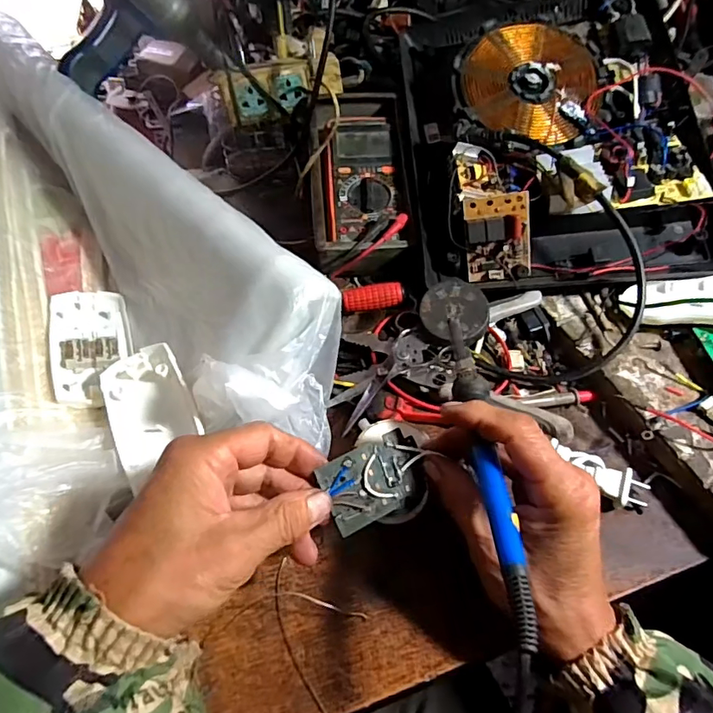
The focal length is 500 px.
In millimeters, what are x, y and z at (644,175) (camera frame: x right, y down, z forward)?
(263, -166, 437)

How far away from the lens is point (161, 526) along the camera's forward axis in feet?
0.79

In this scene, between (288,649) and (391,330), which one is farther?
(391,330)

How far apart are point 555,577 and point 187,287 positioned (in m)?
0.31

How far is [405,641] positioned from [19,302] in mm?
366

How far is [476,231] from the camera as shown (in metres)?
0.43

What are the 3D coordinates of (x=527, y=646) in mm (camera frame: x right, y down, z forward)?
(74, 125, 219)

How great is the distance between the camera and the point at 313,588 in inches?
12.73

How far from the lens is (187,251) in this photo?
37.7 cm

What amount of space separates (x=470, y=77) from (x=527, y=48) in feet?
0.23

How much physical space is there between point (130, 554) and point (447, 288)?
301mm

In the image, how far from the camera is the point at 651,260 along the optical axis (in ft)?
1.47

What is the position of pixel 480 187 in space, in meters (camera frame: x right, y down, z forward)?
(0.115, -0.156, 0.450)

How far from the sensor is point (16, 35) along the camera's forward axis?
1.718 ft

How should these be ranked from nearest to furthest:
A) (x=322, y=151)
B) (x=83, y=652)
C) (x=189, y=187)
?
(x=83, y=652), (x=189, y=187), (x=322, y=151)

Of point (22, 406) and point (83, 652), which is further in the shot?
point (22, 406)

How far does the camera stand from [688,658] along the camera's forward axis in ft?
0.88

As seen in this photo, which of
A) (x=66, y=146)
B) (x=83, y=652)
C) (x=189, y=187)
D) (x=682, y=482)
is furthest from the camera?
(x=66, y=146)

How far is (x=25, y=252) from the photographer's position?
0.43 m

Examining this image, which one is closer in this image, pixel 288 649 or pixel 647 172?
pixel 288 649

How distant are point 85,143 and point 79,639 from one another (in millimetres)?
382

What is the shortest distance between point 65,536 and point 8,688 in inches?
4.29

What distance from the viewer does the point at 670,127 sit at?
1.544ft
